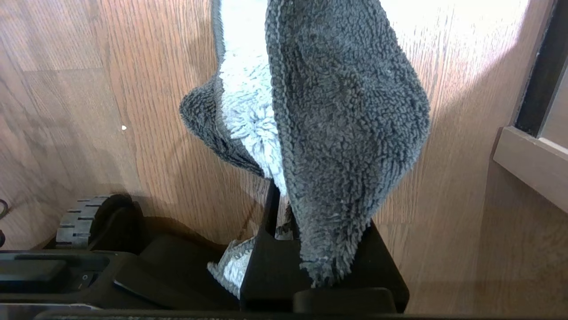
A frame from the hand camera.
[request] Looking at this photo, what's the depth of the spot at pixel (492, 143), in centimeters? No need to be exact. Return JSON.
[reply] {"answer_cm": 45}
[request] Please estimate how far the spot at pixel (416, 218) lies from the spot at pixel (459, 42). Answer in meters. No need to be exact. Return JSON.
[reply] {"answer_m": 0.30}
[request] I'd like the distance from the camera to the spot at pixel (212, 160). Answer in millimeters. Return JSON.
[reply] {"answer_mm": 488}
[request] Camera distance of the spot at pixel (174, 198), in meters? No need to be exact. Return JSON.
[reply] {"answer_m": 0.52}
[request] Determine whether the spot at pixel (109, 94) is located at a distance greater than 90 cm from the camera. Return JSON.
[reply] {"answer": false}
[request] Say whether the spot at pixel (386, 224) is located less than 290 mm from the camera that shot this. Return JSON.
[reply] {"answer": false}
